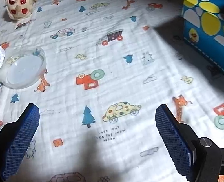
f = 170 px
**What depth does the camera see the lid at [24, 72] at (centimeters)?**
28.4 cm

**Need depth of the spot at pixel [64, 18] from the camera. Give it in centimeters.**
36.9 cm

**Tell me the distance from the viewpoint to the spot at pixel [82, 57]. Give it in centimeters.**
29.2 cm

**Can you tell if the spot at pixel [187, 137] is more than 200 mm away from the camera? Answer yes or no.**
No

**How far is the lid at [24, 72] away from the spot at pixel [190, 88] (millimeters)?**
276 mm

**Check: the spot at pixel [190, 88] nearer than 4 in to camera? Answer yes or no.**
No

